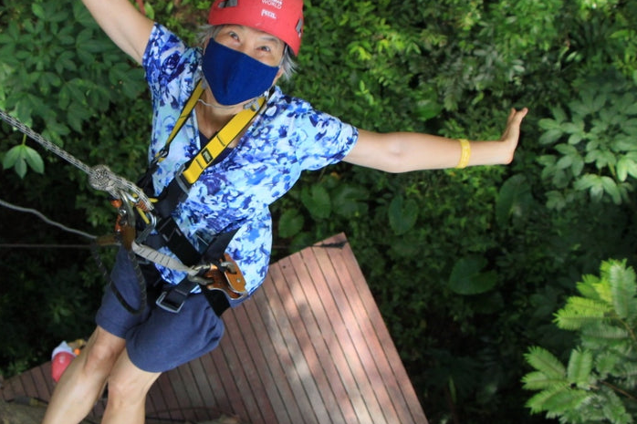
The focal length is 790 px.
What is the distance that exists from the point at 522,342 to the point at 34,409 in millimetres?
4572

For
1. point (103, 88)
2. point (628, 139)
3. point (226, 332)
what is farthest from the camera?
point (628, 139)

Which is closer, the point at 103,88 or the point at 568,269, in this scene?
the point at 103,88

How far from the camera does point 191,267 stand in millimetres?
3071

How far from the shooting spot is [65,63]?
4347 millimetres

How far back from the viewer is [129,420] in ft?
10.8

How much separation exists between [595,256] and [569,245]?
235 mm

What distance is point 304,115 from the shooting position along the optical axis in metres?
2.94

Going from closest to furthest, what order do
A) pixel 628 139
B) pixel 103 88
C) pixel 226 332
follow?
pixel 103 88 → pixel 226 332 → pixel 628 139

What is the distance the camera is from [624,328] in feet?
15.6

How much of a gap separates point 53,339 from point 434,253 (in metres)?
3.56

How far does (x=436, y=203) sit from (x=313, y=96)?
145 centimetres

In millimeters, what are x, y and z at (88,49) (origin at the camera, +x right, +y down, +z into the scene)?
(-1304, -920, 4348)

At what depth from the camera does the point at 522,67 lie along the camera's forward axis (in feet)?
22.6

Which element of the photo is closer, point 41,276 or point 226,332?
point 226,332

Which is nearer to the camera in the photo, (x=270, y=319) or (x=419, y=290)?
(x=270, y=319)

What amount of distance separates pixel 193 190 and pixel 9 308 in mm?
4737

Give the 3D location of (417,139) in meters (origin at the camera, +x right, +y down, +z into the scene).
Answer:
(0.37, -0.28, 3.09)

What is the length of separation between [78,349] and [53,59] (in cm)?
179

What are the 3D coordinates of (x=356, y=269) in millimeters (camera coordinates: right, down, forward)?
(259, 415, 5816)

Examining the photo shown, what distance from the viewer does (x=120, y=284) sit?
132 inches

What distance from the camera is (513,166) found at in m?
7.20

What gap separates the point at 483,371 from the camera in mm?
7190
